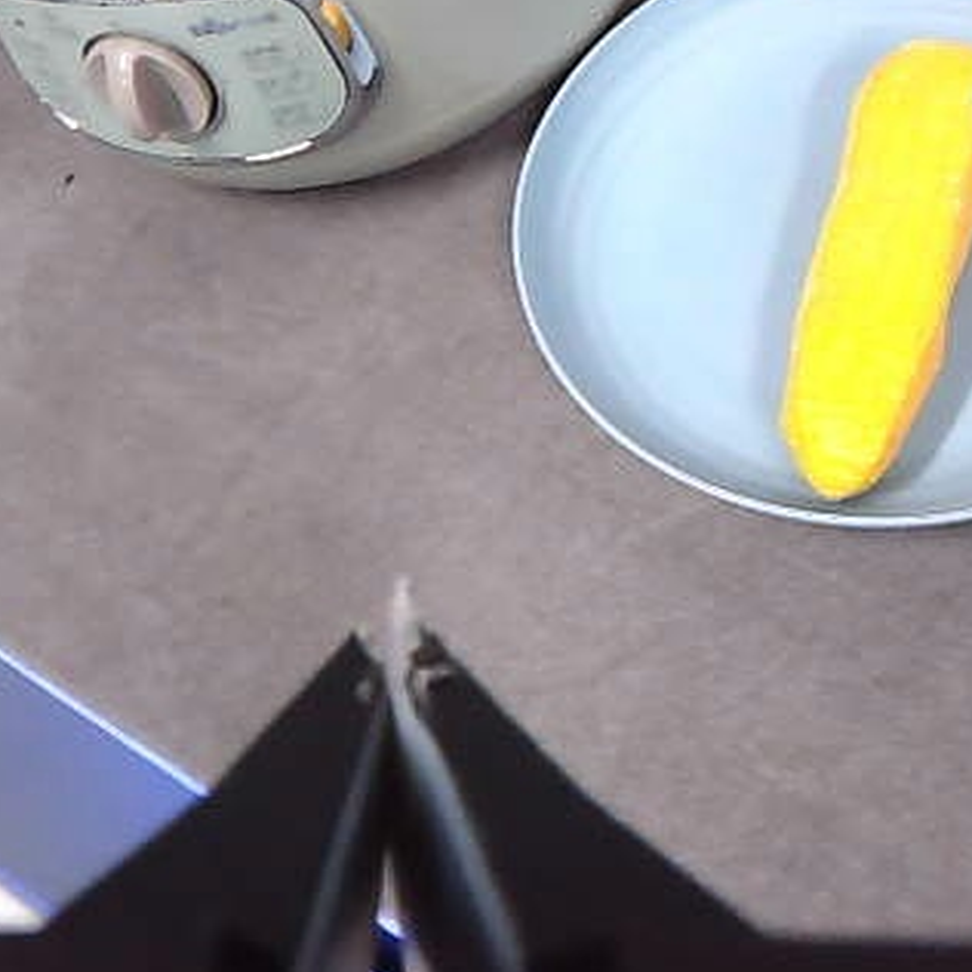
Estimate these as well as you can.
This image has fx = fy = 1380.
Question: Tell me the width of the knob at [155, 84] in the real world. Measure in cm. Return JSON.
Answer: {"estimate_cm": 3.7}

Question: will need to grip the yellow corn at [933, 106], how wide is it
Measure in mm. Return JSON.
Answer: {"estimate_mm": 35}

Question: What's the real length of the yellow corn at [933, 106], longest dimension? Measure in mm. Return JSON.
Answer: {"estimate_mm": 129}

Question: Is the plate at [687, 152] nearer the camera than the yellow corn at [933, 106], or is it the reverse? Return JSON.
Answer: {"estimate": "yellow corn"}

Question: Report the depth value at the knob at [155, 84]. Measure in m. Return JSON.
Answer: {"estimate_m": 0.385}

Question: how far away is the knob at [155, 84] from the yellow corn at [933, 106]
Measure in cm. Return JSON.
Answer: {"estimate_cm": 21.1}

